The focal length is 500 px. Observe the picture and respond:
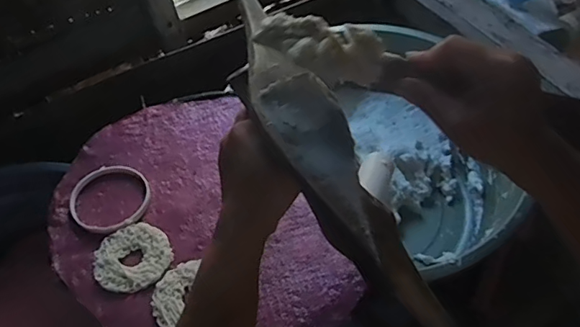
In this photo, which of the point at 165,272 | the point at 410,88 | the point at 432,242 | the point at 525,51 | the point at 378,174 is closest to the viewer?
the point at 410,88

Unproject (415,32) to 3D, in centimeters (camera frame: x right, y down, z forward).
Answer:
(18.8, -19.6, 74.6)

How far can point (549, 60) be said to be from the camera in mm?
805

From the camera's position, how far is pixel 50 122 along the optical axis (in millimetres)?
900

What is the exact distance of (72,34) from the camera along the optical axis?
844 millimetres

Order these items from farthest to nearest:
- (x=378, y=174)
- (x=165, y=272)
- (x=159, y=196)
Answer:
(x=159, y=196), (x=165, y=272), (x=378, y=174)

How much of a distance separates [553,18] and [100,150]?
74.7 centimetres

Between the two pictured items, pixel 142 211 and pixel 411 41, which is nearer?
pixel 142 211

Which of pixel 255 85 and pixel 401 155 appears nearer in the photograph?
pixel 255 85

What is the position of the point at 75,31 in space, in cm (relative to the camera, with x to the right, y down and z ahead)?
(-36.3, -22.3, 84.2)

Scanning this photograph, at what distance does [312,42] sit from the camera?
33.7 centimetres

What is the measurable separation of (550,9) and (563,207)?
608 mm

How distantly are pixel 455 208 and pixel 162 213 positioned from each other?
17.35 inches

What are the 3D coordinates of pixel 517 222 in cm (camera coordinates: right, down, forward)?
(24.5, 6.3, 53.7)

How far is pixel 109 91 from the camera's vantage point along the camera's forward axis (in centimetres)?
96.0

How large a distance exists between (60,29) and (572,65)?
82.8 cm

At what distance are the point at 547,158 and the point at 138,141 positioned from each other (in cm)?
47.1

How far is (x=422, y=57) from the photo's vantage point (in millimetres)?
367

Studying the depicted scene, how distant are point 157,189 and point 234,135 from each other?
0.268 metres

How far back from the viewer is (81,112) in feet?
3.056

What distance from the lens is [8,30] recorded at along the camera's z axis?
0.779 m

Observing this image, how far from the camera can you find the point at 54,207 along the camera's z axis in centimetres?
57.7

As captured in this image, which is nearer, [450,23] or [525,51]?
[450,23]
